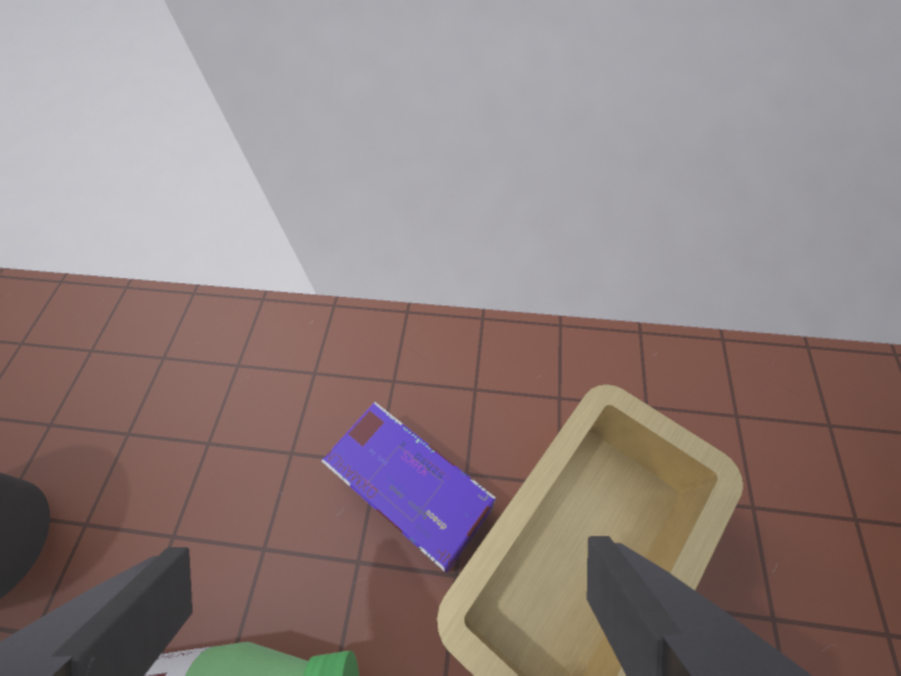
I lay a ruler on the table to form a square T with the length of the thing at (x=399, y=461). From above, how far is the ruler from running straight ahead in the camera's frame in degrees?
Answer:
39°
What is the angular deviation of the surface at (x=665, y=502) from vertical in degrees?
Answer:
90°
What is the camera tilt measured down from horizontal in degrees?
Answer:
61°
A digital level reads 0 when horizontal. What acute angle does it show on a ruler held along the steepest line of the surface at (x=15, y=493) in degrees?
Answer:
87°
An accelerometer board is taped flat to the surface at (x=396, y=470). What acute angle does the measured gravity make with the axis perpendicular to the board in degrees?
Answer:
0°
